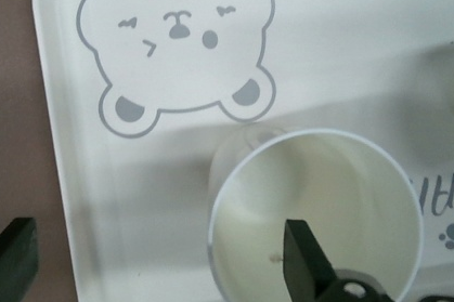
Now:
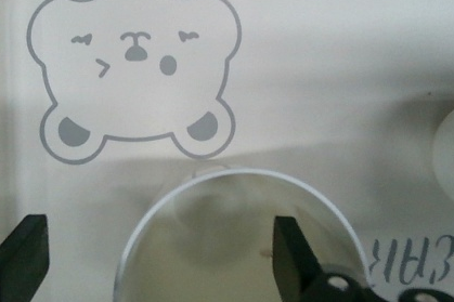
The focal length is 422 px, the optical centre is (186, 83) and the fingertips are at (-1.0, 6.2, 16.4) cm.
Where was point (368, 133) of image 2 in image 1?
[397, 84]
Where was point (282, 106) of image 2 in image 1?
[317, 67]
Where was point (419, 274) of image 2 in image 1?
[449, 205]
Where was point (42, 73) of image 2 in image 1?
[95, 57]
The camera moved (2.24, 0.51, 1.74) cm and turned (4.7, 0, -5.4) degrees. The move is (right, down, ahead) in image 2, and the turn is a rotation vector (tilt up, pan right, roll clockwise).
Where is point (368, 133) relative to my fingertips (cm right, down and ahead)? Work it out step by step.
Same point in image 1: (397, 84)
Lens distortion: small
Corrected for the turn = (397, 84) rotated by (-4.7, 0, 5.4) degrees = (395, 139)
Disparity in x = 395 - 368 = 27 px
Pixels from centre = 395 - 186 = 209 px
Depth = (focal length × move right - pixels from centre × move ahead) / disparity = (422 × 2.24 - 209 × 1.74) / 27 = (945.28 - 363.66) / 27 = 581.62 / 27 = 21.5 cm
Right of the camera = (x - centre x) × depth / focal length = (368 - 186) × 21.5 / 422 = 9.3 cm
Down from the camera = (y - centre y) × depth / focal length = (133 - 83) × 21.5 / 422 = 2.5 cm
Offset = (right, down, depth) - fingertips = (9.3, 2.5, 21.5) - (-1.0, 6.2, 16.4) = (10.3, -3.7, 5.1) cm
If I closed now, would that point be between the fingertips? no
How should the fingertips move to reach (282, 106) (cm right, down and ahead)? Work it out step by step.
Same point in image 1: (317, 67)
Lens distortion: small
Corrected for the turn = (317, 67) rotated by (-4.7, 0, 5.4) degrees = (316, 114)
Disparity in x = 316 - 282 = 34 px
Pixels from centre = 316 - 186 = 130 px
Depth = (focal length × move right - pixels from centre × move ahead) / disparity = (422 × 2.24 - 130 × 1.74) / 34 = (945.28 - 226.2) / 34 = 719.08 / 34 = 21.1 cm
Right of the camera = (x - centre x) × depth / focal length = (282 - 186) × 21.1 / 422 = 4.8 cm
Down from the camera = (y - centre y) × depth / focal length = (106 - 83) × 21.1 / 422 = 1.2 cm
Offset = (right, down, depth) - fingertips = (4.8, 1.2, 21.1) - (-1.0, 6.2, 16.4) = (5.8, -5.0, 4.7) cm
If I closed now, would that point be between the fingertips? no
